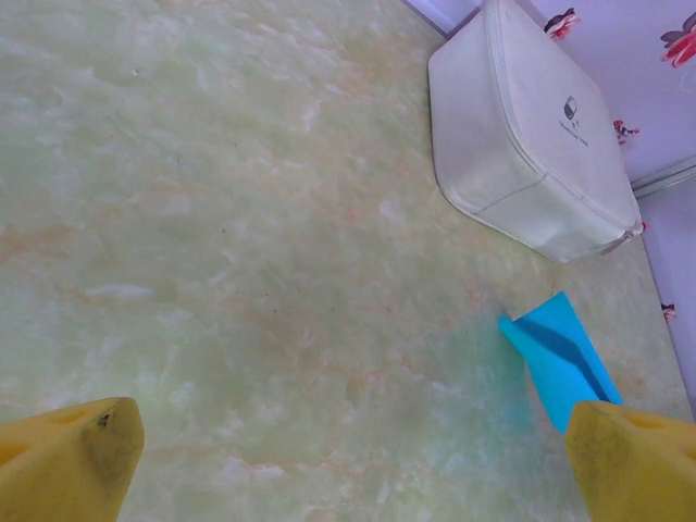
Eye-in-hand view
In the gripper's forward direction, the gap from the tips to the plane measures 194 millimeters.
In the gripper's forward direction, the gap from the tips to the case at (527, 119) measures 337 millimeters.
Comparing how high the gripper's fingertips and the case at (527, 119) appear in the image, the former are lower.
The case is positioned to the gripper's right.
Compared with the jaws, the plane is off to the right.
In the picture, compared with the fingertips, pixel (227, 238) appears higher.
